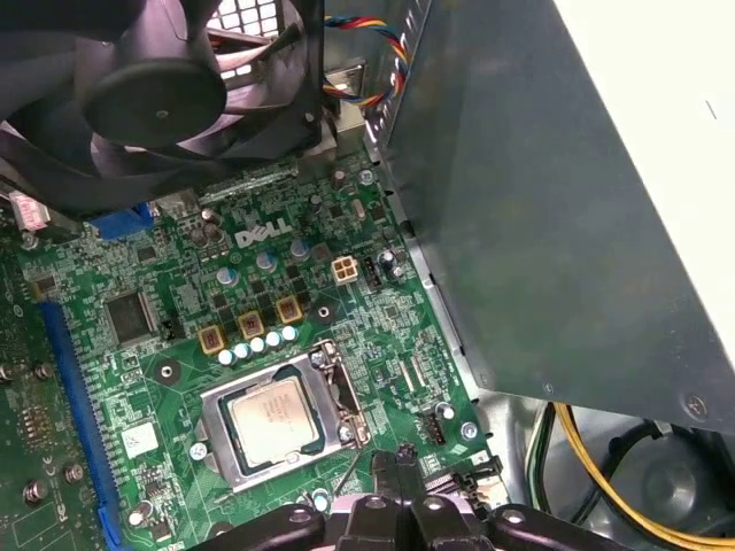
- Is the distance from the camera to the green motherboard at (171, 299) smaller than the distance from the camera to the big grey box at (551, 207)?
- no
- Please determine how far apart the big grey box at (551, 207) and the cpu at (273, 419) are. No need to be exact.
- around 145 millimeters
- How far does the camera sit from the black fan at (149, 93)? No need to be exact.
- around 114 millimeters
- Which object has the greater depth, the point at (207, 71) or the cpu at (273, 419)?
- the cpu at (273, 419)
- Is the point at (675, 489) out past 100 millimeters from the camera?
- yes
- distance from camera to the point at (528, 100)? No need to be exact.
- around 109 millimeters
- Quick one: depth of the point at (40, 90)? No need to be exact.
- around 110 millimeters
